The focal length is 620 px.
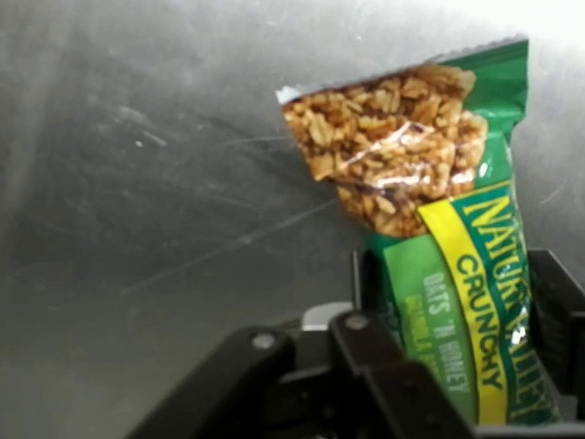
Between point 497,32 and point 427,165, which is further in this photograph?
point 497,32

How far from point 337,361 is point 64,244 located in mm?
125

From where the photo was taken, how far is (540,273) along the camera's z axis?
148mm

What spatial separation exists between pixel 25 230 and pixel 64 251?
0.014 metres

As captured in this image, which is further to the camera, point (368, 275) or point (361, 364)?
point (368, 275)

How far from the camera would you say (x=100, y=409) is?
0.223m

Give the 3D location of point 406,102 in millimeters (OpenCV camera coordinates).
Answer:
(27, -28, 147)

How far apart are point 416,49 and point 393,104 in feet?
0.189

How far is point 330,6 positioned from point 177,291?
0.106 m

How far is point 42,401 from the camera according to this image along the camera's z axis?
0.222 metres

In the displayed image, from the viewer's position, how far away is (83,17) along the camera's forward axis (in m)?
0.197

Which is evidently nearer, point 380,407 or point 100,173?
point 380,407

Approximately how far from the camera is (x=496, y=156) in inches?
5.86

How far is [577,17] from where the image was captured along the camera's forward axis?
193 millimetres

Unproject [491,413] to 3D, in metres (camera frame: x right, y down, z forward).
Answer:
(0.049, 0.048, 0.150)

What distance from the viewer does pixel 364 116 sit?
0.149m

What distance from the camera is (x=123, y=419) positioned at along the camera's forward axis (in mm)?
223

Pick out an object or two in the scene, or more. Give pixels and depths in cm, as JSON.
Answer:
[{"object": "packet", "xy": [452, 272], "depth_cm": 14.8}]
